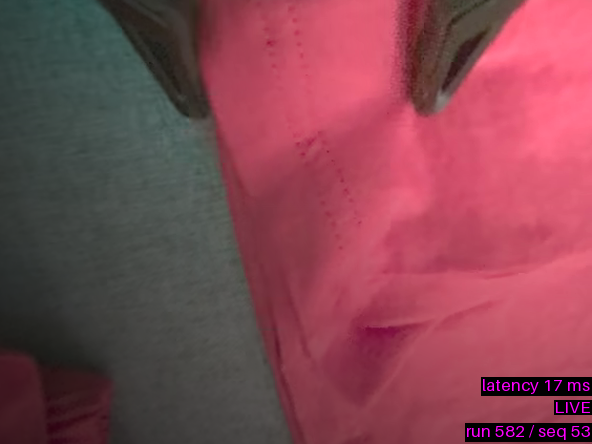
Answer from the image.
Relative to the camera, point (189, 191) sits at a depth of 0.11 metres.
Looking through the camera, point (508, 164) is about 0.11 metres away.
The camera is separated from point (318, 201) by 0.11 metres.
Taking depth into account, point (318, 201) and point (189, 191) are 0.03 metres apart.
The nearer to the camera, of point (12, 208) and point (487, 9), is point (487, 9).
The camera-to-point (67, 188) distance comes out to 0.11 metres.
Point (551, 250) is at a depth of 0.12 metres.
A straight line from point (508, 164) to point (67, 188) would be 0.09 metres long.
